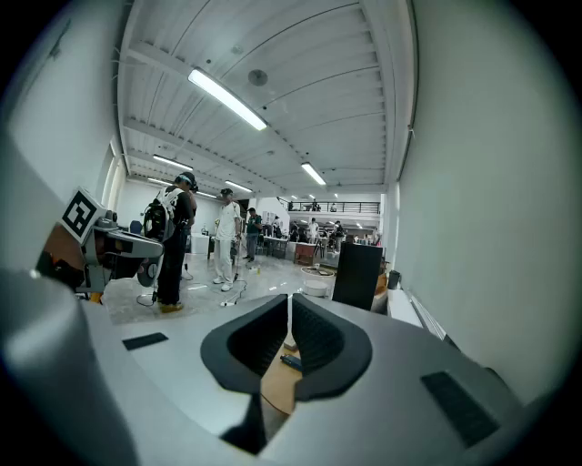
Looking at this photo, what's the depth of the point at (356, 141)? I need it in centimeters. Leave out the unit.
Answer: 214.1
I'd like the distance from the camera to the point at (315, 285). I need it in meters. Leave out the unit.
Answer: 2.351
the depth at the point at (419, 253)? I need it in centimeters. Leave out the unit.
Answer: 107.0
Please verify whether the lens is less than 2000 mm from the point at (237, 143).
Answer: Nope
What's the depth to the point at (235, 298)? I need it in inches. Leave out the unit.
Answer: 73.7
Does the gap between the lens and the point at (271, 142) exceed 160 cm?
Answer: Yep
